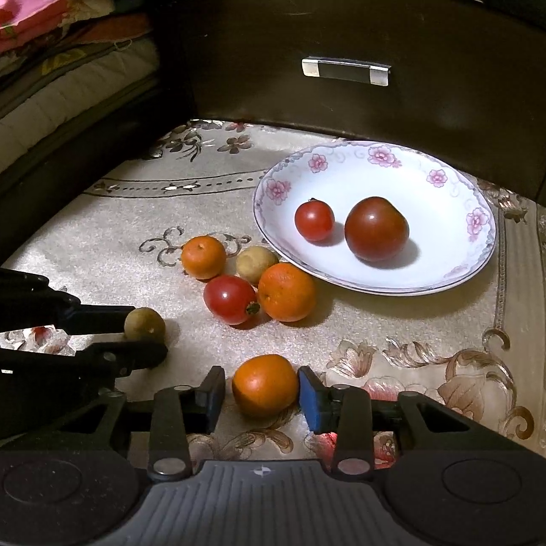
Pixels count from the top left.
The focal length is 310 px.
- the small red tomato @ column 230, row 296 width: 2.8cm
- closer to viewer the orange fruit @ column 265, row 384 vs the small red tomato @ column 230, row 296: The orange fruit
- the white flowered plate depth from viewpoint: 21.3cm
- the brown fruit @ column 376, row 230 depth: 17.6cm
